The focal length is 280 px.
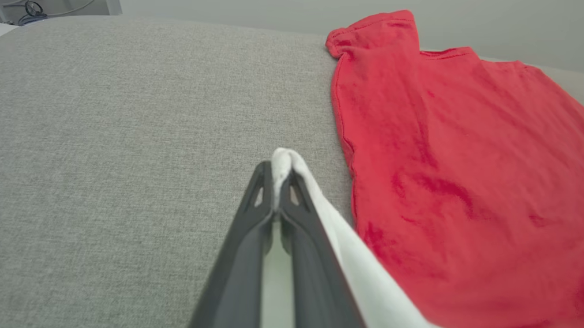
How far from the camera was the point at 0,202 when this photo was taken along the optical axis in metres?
0.15

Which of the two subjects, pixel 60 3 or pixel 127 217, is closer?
pixel 127 217

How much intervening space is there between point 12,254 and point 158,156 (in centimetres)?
9.4

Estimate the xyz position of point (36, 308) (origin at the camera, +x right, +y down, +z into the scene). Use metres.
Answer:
(-0.123, 0.071, 0.123)

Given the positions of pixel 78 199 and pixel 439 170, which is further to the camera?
pixel 439 170

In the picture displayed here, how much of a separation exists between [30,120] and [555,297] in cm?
36.4

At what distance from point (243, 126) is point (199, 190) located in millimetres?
65

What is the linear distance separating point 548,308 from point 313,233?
174mm

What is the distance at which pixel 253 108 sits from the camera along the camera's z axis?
0.763ft

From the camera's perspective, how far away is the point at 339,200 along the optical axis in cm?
19.0

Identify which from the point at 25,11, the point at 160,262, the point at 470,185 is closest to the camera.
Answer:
the point at 160,262

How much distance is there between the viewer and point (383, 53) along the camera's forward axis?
28.0cm

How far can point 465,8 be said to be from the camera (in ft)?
1.92

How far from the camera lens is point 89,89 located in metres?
0.22

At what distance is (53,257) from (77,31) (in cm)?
27.6

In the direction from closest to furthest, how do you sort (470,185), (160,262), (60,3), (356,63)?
(160,262)
(470,185)
(356,63)
(60,3)

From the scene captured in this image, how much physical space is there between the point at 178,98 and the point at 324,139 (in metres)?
0.12

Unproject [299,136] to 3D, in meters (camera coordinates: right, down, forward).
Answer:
(0.005, -0.021, 0.219)

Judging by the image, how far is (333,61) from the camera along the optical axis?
309 millimetres

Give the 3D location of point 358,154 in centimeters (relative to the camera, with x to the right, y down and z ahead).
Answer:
(4.7, -0.7, 20.7)

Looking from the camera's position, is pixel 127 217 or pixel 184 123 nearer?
pixel 127 217

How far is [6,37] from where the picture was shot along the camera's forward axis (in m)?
0.28

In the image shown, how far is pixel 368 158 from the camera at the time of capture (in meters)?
0.21
